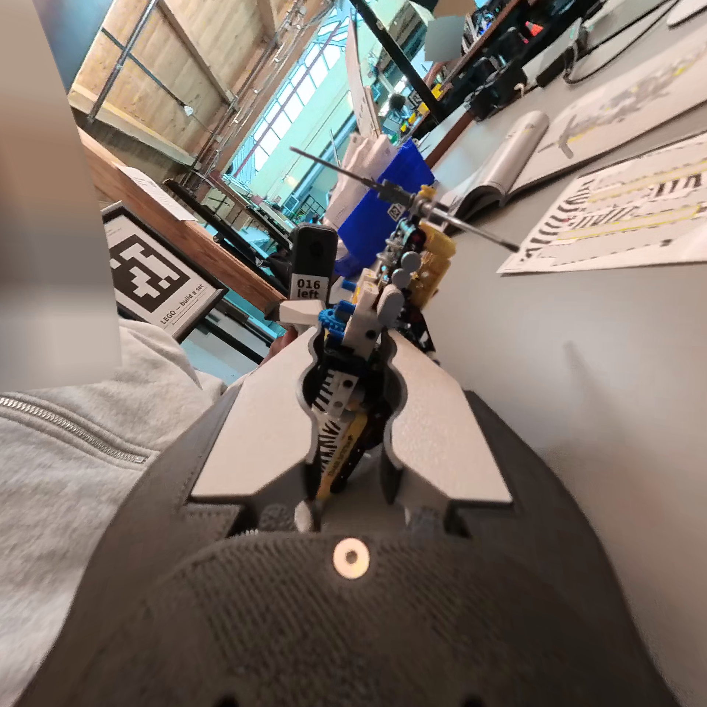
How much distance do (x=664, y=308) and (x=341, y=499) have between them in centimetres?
21.9

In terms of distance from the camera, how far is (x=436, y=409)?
0.085 m

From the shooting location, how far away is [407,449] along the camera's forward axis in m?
0.074

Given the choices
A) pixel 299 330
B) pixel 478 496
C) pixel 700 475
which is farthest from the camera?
pixel 299 330

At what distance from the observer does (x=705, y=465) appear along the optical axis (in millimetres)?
93

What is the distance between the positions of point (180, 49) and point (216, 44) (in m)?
0.749

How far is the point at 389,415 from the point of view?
0.521 ft

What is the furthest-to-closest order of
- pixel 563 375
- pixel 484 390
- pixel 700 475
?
pixel 484 390
pixel 563 375
pixel 700 475

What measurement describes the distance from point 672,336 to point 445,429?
4.64 inches

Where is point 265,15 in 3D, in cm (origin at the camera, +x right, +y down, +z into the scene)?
(-130.6, -503.2, 441.3)

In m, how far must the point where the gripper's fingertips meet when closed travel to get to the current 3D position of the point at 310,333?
0.036

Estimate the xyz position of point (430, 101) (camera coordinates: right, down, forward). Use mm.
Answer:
(381, -1242, 1464)

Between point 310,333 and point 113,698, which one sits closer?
point 113,698

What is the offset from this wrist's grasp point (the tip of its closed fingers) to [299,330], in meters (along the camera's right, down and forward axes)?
(-0.038, -0.002, 0.058)

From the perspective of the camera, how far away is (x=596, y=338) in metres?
0.147

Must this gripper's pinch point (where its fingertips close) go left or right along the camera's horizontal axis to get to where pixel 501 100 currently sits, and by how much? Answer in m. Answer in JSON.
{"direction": "right", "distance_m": 0.301}

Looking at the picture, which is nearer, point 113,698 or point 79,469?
point 113,698

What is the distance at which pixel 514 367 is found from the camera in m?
0.175

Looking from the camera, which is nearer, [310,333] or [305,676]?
[305,676]

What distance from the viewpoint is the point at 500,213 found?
0.317 m

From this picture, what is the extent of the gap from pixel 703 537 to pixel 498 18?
2.749 m

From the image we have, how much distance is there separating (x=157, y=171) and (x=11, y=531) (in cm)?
635.4

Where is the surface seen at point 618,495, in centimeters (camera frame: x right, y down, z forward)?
(9.3, 5.0, 10.5)

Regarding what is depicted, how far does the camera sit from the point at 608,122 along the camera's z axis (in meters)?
0.253

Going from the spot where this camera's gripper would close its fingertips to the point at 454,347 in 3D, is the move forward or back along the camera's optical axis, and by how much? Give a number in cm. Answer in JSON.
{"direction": "forward", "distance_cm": 8.0}

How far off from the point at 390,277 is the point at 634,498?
0.117 m

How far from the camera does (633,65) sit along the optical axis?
0.947 feet
